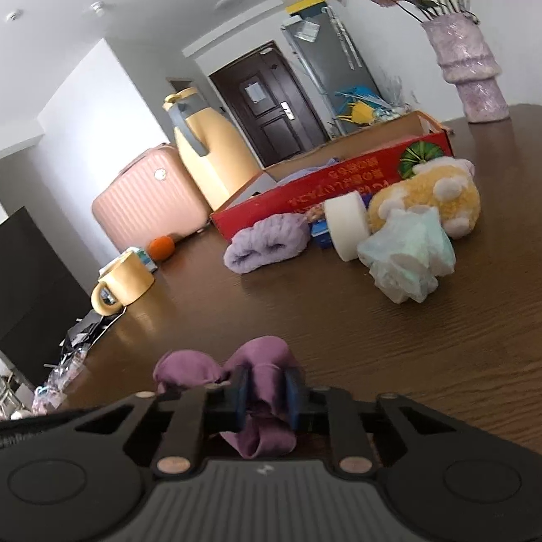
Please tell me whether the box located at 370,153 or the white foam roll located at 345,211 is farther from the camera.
box
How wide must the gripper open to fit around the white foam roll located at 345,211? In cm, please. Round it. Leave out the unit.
4
